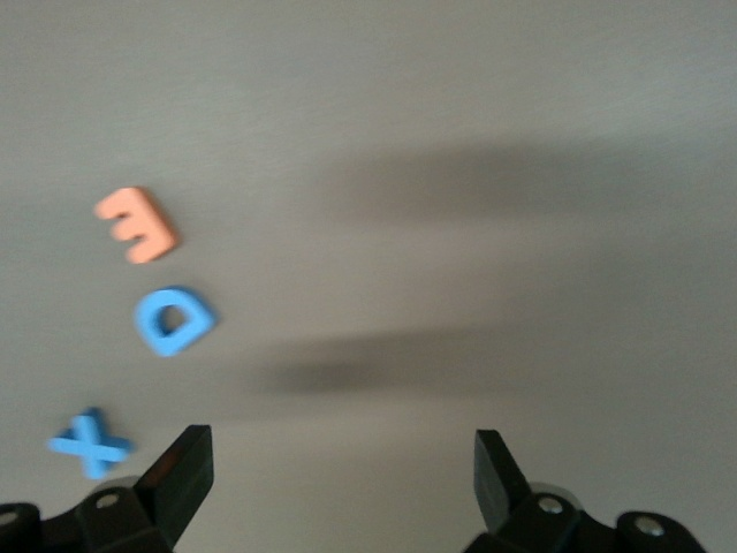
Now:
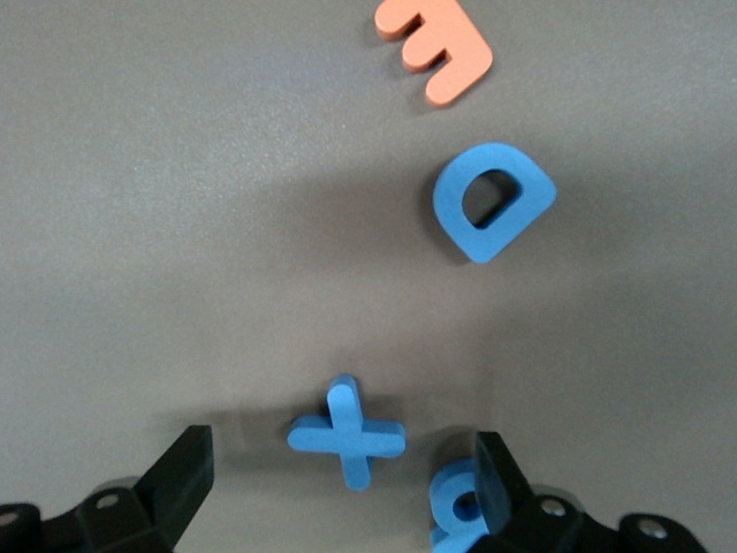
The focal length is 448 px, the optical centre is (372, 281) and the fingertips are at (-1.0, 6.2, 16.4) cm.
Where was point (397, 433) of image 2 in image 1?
[124, 447]
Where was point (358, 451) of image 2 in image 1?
[95, 456]
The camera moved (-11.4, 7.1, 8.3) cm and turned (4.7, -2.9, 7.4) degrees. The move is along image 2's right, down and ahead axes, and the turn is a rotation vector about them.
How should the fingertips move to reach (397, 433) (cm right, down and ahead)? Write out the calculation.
Match in image 1: (124, 447)
Lens distortion: small
With the camera's turn undone = (124, 447) rotated by (-4.7, 2.9, -7.4) degrees = (170, 515)
Parallax in x = 170 − 397 = -227 px
Pixels from centre = 170 − 372 = -202 px
Depth = (focal length × move right − pixels from centre × move ahead) / parallax = (448 × (-11.4) − (-202) × 8.3) / (-227) = (-5107.2 − (-1676.6)) / (-227) = -3430.6 / (-227) = 15.1 cm
Right of the camera = (x − centre x) × depth / focal length = (397 − 372) × 15.1 / 448 = 0.8 cm
Down from the camera = (y − centre y) × depth / focal length = (433 − 281) × 15.1 / 448 = 5.1 cm
Offset = (right, down, depth) − fingertips = (0.8, 5.1, 15.1) − (-1.0, 6.2, 16.4) = (1.8, -1.1, -1.3) cm
Would closing now pinch that exact spot? maybe
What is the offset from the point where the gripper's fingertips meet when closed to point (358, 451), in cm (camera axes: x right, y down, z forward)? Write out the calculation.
Match in image 1: (95, 456)
Lens distortion: small
With the camera's turn undone = (95, 456) rotated by (-4.7, 2.9, -7.4) degrees = (142, 528)
Parallax in x = 142 − 358 = -216 px
Pixels from centre = 142 − 372 = -230 px
Depth = (focal length × move right − pixels from centre × move ahead) / parallax = (448 × (-11.4) − (-230) × 8.3) / (-216) = (-5107.2 − (-1909)) / (-216) = -3198.2 / (-216) = 14.8 cm
Right of the camera = (x − centre x) × depth / focal length = (358 − 372) × 14.8 / 448 = -0.5 cm
Down from the camera = (y − centre y) × depth / focal length = (451 − 281) × 14.8 / 448 = 5.6 cm
Offset = (right, down, depth) − fingertips = (-0.5, 5.6, 14.8) − (-1.0, 6.2, 16.4) = (0.5, -0.6, -1.6) cm
Would closing now pinch that exact spot? yes
